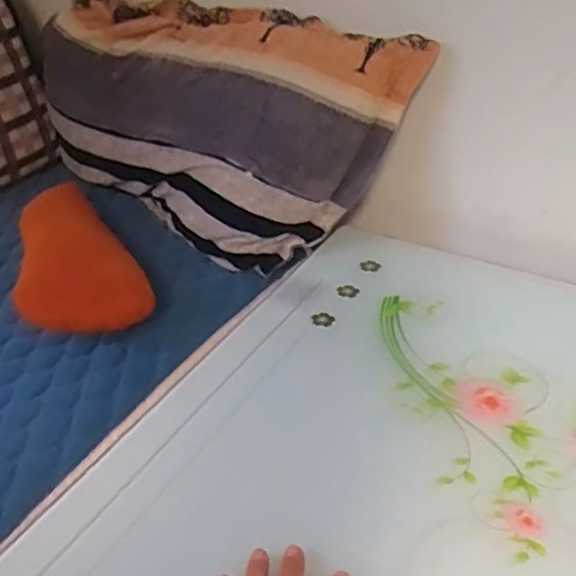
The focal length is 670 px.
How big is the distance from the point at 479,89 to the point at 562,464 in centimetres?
48.5

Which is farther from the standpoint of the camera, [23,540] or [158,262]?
[158,262]

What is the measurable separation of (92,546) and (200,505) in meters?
0.091

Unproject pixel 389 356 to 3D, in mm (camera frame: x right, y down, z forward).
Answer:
(110, 74, 715)

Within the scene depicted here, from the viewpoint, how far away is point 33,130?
3.501 feet

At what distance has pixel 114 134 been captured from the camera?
96.3 centimetres

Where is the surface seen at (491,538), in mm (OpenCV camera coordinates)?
(164, 202, 535)

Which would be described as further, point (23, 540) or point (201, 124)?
point (201, 124)

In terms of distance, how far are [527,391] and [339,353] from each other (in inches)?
7.71

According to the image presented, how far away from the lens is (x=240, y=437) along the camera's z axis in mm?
626

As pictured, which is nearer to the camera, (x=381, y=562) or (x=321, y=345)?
(x=381, y=562)

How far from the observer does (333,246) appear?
888 millimetres

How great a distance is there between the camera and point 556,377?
0.672m

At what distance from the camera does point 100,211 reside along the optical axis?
1008mm

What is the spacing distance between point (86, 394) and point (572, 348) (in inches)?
20.40

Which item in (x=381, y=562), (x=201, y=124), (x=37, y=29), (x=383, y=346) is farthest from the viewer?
(x=37, y=29)

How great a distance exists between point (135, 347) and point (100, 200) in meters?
0.373

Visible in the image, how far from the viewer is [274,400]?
668 millimetres

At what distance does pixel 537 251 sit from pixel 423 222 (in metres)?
0.156

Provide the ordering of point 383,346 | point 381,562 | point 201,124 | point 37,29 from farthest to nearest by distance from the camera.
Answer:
point 37,29, point 201,124, point 383,346, point 381,562

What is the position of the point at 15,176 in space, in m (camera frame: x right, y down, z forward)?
(-0.432, -0.177, 1.064)

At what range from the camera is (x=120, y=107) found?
0.934 metres

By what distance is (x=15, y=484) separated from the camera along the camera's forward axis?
0.624m
